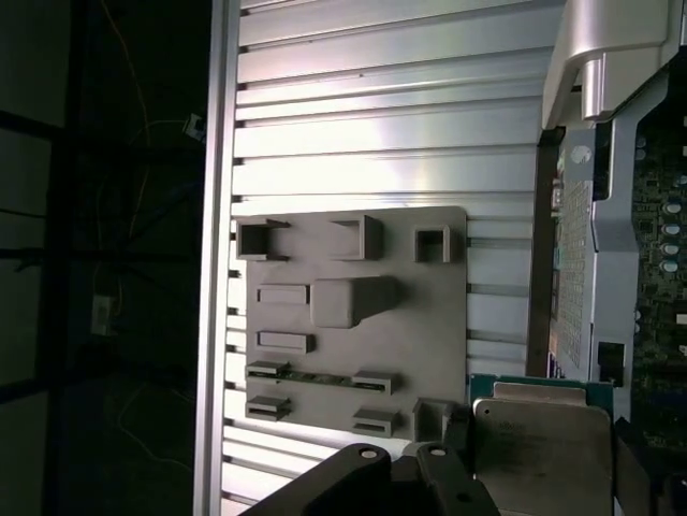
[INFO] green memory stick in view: True.
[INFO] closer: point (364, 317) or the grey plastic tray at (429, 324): Point (364, 317).
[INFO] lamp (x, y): Not visible.
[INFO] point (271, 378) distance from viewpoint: 38.3 cm.
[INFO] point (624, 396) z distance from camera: 17.9 cm.
